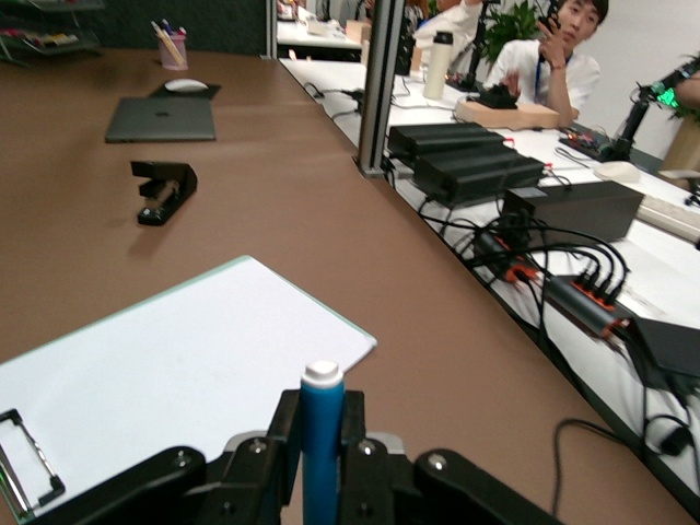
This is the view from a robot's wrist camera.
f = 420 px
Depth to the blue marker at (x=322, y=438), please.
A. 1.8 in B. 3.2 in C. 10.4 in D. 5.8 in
D. 5.8 in
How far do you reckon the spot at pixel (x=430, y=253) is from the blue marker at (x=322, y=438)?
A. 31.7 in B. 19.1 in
B. 19.1 in
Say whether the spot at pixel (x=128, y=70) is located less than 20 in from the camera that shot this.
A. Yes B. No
B. No
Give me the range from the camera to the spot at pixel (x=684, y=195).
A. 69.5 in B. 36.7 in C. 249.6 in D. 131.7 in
B. 36.7 in
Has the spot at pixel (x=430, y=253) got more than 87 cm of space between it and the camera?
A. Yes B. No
B. No
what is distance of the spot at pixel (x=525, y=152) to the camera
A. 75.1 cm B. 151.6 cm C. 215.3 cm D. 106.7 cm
D. 106.7 cm
